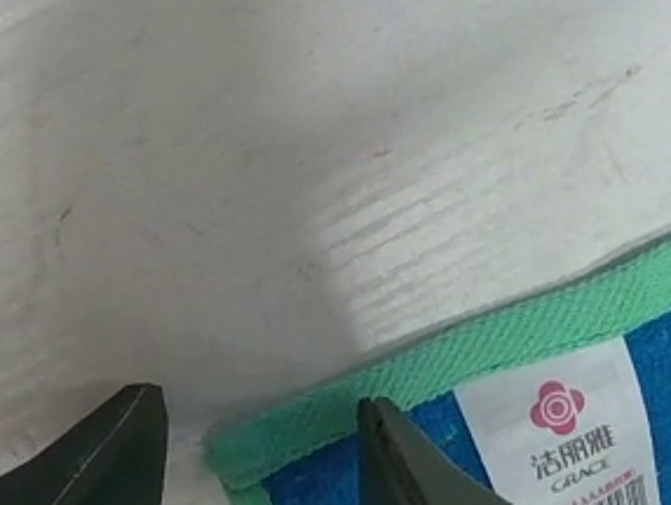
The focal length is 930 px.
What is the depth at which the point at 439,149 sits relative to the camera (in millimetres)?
143

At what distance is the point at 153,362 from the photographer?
14.7 centimetres

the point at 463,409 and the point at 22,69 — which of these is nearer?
the point at 22,69

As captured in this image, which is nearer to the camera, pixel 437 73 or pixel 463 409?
pixel 437 73

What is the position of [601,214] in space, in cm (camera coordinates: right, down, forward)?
(4.3, -0.6, 15.2)

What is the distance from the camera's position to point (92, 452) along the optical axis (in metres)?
0.11

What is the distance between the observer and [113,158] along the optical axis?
0.13 metres

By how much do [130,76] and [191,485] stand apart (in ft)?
0.23

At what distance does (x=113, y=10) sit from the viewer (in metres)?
0.13

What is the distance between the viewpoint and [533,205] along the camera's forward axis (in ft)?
0.49

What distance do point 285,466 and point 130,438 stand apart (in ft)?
0.14

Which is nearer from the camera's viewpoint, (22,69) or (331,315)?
(22,69)

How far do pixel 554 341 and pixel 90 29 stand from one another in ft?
0.29

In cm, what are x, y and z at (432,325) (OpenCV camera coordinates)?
(1.6, 1.2, 15.3)

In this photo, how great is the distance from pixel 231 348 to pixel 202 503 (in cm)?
3.0

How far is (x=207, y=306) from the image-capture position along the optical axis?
0.476 feet

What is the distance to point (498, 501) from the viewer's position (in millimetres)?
98

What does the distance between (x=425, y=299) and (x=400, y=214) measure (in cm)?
1.6

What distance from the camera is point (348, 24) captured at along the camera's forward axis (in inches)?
5.27

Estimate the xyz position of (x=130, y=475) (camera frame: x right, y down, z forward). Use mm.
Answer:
(-27, 29, 118)
